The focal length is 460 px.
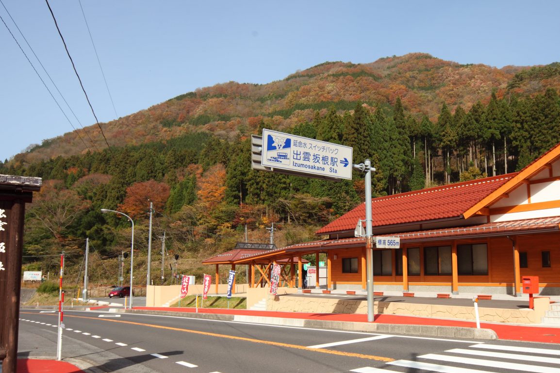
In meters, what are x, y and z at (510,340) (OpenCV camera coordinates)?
(5.93, 3.94, 10.97)

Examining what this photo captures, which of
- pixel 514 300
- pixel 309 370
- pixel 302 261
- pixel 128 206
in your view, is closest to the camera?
pixel 309 370

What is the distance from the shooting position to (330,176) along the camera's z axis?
15301 millimetres

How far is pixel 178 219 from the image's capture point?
195ft

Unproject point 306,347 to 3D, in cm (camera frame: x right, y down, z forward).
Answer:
(70, 414, 1156)

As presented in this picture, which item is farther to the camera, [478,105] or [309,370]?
[478,105]

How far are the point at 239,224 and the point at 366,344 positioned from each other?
147 ft

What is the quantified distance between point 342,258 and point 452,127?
3592 cm

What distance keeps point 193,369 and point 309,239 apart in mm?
39430

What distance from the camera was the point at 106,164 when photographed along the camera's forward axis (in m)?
77.7

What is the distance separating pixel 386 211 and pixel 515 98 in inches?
1665

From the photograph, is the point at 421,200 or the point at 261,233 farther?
the point at 261,233

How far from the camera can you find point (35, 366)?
34.8 feet

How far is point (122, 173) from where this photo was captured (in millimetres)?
71493

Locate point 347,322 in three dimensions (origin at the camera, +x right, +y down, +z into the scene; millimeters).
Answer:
(2313, 4614, 15157)

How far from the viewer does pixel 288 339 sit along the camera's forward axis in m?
13.3

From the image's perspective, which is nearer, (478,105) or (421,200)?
(421,200)

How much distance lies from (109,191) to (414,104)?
50161mm

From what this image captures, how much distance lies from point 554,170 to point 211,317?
59.9 ft

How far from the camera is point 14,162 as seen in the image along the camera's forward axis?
76780mm

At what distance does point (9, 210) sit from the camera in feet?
25.2

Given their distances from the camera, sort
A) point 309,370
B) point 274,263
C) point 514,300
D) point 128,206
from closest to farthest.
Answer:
point 309,370 < point 514,300 < point 274,263 < point 128,206

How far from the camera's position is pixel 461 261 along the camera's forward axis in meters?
22.1
